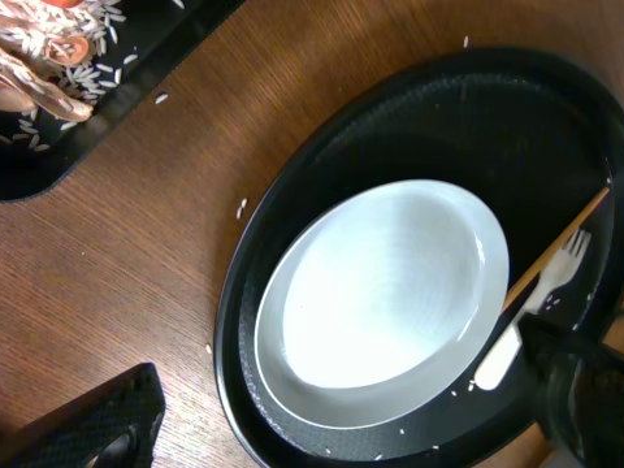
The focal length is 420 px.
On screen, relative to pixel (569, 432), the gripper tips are higher.
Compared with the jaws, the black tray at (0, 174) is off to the left.
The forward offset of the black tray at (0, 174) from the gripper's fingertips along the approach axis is 9.0 cm.
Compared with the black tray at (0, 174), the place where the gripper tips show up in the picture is lower.
